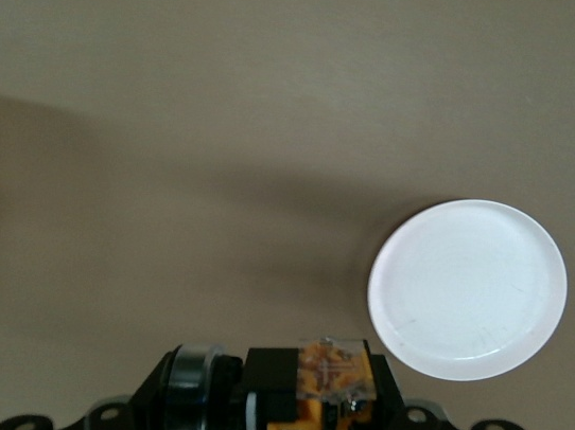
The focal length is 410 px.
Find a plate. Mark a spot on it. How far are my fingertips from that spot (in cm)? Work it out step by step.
Where the fingertips would meet: pixel (278, 372), depth: about 16.4 cm
Plate: pixel (468, 290), depth: about 40.5 cm
Ahead = object depth - fingertip depth = 40.5 - 16.4 = 24.1 cm
Right of the fingertips: about 17.2 cm
Down from the fingertips: about 0.7 cm
Distance = sqrt(ahead^2 + right^2 + down^2) = sqrt(24.1^2 + 17.2^2 + 0.7^2) = 29.6 cm
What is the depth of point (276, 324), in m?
0.43
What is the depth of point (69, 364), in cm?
46.2
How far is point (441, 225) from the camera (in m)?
0.39
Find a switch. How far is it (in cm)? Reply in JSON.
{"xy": [314, 401], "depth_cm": 11.7}
